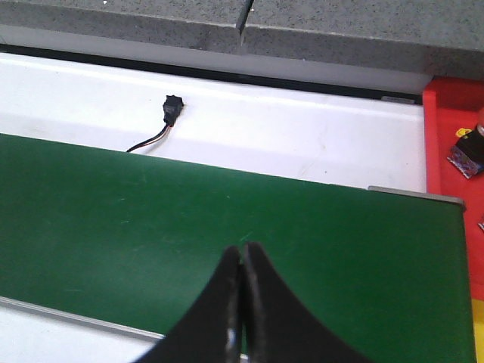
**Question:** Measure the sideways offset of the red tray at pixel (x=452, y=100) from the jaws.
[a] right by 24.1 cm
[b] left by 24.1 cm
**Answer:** a

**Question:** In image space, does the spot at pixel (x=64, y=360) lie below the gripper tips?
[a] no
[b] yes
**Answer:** b

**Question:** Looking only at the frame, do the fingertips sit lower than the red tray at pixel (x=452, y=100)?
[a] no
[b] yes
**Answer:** b

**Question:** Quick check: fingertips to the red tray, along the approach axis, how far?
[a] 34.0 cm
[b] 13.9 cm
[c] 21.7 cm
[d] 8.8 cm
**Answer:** a

